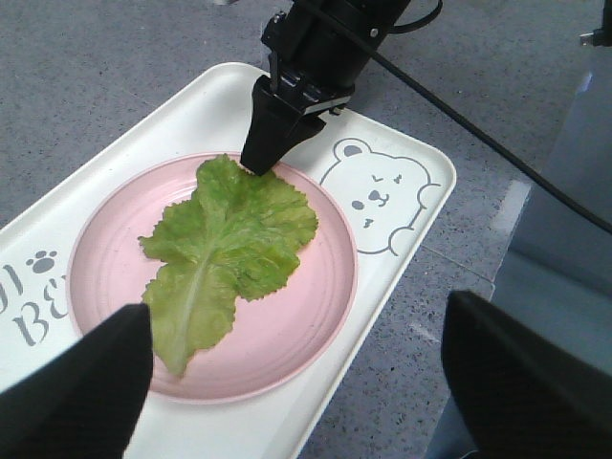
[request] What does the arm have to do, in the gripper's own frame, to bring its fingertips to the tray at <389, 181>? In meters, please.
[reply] right by 0.087 meters, down by 0.057 meters, forward by 0.291 meters
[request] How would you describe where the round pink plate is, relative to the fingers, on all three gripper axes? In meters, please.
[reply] left by 0.005 meters, down by 0.126 meters, forward by 0.173 meters
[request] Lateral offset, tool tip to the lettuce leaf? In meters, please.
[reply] left by 0.044 meters
